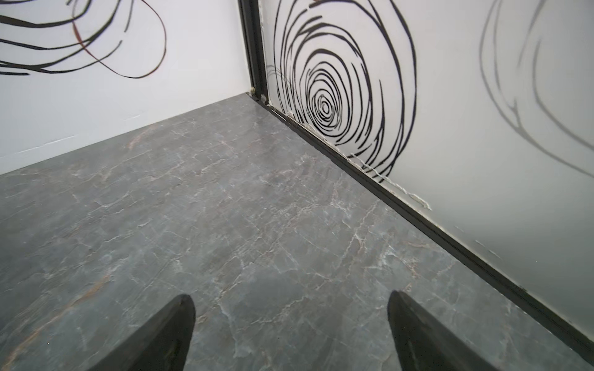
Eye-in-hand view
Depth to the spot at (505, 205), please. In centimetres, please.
About 19.0 centimetres.
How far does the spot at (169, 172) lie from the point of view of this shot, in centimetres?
Looks like 29.3 centimetres.
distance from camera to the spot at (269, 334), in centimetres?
Roughly 15.9 centimetres.
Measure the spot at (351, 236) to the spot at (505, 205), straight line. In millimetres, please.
Approximately 140 millimetres.
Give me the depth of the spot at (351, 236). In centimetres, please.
21.1 centimetres from the camera.
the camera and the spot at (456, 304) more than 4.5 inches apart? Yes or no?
yes
